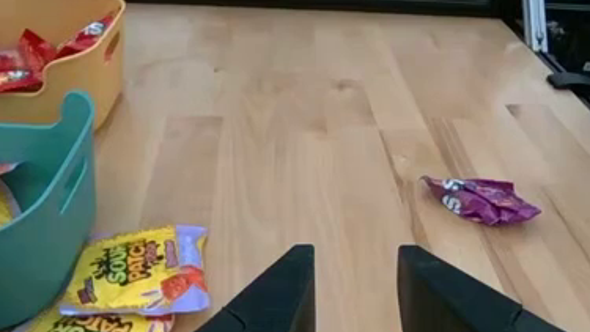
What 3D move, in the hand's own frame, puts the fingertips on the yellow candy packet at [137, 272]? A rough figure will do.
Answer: left: 0.12 m; down: 0.10 m; forward: 0.16 m
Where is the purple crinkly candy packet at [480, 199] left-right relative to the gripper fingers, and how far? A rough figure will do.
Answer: right: 0.11 m
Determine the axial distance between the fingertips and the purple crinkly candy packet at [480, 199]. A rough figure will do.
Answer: 0.25 m
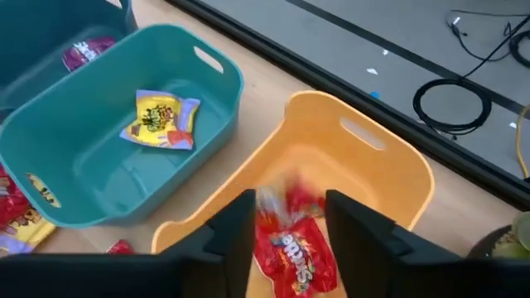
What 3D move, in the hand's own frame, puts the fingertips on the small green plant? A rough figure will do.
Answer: right: 0.18 m; down: 0.08 m; forward: 0.07 m
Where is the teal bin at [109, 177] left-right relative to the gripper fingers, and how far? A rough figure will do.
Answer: left: 0.18 m
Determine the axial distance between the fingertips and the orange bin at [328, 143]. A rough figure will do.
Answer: 0.17 m
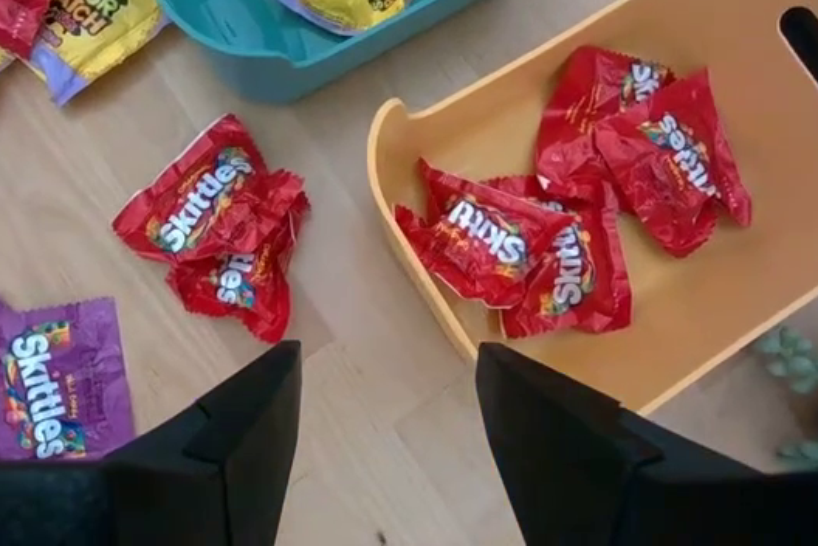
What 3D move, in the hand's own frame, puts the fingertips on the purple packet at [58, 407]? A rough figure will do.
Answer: left: 0.14 m; down: 0.08 m; forward: 0.10 m
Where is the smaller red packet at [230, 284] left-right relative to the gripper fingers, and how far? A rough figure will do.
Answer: left: 0.06 m
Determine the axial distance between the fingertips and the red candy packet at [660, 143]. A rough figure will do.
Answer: 0.15 m
